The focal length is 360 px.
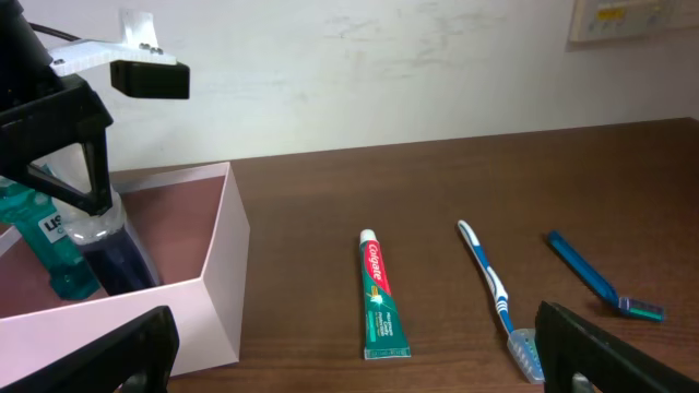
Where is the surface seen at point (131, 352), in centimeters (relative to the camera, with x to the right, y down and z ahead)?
(-4.7, 3.4, 7.6)

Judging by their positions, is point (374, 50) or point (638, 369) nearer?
point (638, 369)

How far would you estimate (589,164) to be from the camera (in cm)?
49.4

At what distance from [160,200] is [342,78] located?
1.101ft

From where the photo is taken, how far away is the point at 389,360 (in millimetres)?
266

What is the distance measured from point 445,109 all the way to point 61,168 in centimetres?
52.2

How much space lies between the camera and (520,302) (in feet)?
0.986

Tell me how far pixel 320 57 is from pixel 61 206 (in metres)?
0.401

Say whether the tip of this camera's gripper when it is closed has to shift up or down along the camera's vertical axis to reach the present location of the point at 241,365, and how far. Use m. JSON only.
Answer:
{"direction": "down", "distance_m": 0.098}

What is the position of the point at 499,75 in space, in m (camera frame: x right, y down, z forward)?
(0.248, -0.193, 0.569)

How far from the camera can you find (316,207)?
0.467 meters

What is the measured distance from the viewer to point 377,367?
0.263 m

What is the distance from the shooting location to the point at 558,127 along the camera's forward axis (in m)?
0.611

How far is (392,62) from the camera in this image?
561 mm

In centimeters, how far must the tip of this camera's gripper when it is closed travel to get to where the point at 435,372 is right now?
19.6

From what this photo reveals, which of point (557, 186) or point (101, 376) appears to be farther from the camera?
point (557, 186)

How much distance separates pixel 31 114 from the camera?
0.189m

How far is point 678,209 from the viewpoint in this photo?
1.272 feet

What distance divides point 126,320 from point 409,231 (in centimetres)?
27.9

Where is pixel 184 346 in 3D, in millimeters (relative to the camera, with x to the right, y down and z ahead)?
(-116, 109, 252)

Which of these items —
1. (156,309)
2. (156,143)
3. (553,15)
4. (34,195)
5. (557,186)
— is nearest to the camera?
(156,309)

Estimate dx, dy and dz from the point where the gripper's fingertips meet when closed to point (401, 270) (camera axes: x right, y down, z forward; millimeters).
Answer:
(54, 39, 255)

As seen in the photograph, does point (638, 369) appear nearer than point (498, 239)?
Yes

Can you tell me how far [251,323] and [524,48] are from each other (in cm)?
55.1

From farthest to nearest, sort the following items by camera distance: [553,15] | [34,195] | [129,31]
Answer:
[553,15] > [34,195] > [129,31]

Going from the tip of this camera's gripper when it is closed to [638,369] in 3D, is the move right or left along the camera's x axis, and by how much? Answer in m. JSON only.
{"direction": "right", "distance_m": 0.049}

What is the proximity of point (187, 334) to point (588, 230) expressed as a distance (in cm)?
39.3
